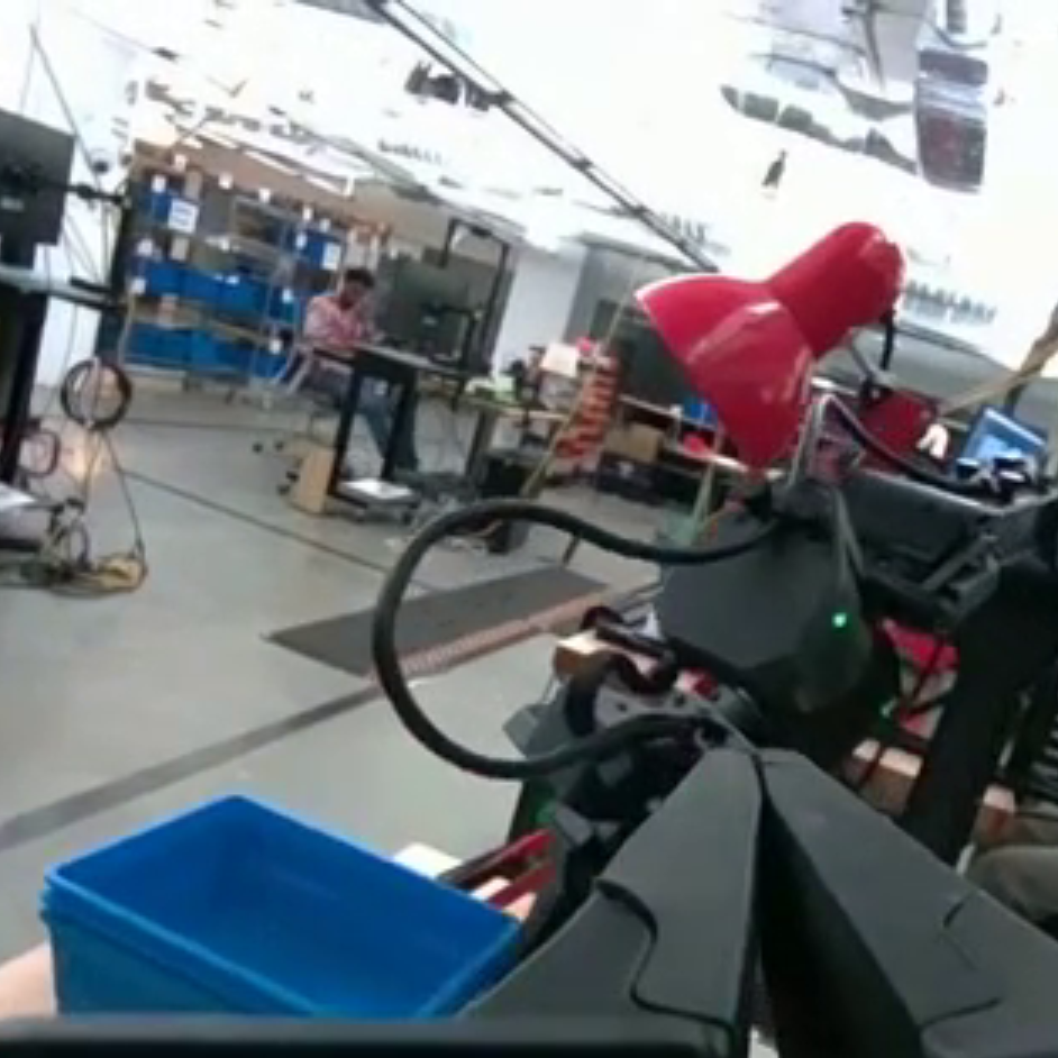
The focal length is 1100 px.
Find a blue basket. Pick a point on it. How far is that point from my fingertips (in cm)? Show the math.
Where the fingertips would meet: at (771, 807), depth ≈ 11.0 cm
Blue basket: at (234, 914), depth ≈ 49.1 cm
Ahead = object depth - fingertip depth = 49.1 - 11.0 = 38.1 cm
Right of the fingertips ≈ -20.7 cm
Down from the fingertips ≈ 11.6 cm
Straight-line distance = sqrt(ahead^2 + right^2 + down^2) = sqrt(38.1^2 + (-20.7)^2 + 11.6^2) = 44.9 cm
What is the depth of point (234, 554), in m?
4.600
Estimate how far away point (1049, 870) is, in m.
1.928
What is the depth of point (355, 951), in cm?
48.3
